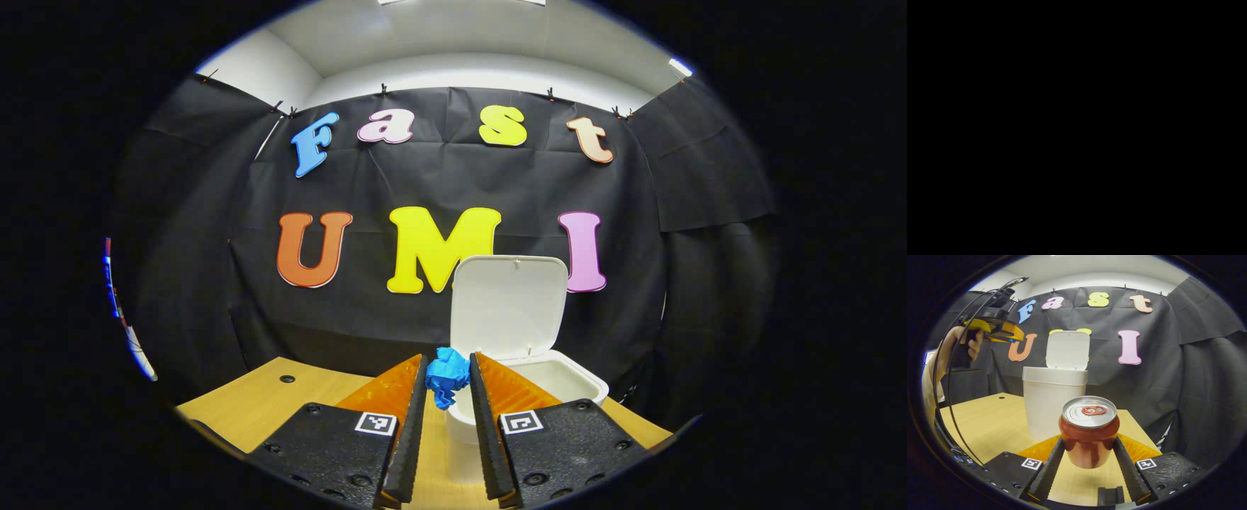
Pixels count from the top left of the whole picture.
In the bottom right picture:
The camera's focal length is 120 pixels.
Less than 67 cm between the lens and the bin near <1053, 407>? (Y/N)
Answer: Y.
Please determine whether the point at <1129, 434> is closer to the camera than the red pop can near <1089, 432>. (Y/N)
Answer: N.
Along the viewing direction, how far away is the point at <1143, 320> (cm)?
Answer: 64.8 cm.
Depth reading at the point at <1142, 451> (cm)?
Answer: 7.4 cm.
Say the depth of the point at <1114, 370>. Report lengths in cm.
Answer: 75.0 cm.
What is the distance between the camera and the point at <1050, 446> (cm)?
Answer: 10.1 cm.
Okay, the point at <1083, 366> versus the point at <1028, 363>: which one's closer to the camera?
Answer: The point at <1083, 366>.
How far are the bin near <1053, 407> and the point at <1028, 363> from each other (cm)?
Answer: 72.3 cm.
